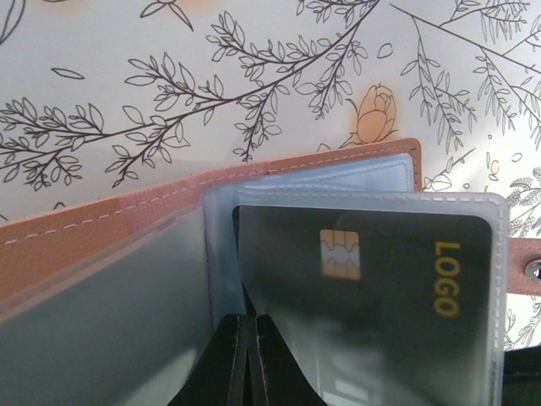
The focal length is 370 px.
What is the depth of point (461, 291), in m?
0.066
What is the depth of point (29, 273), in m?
0.075
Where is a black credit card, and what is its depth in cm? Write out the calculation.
Pixel: (383, 272)
Opposite edges: (252, 301), (491, 311)
Size in pixels = sqrt((491 - 252)**2 + (311 - 301)**2) = 239 px
Real size ~ 5.1 cm
Depth = focal length * real size / size in pixels = 370 * 5.1 / 239 = 7.9 cm
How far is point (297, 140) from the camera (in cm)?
10.2
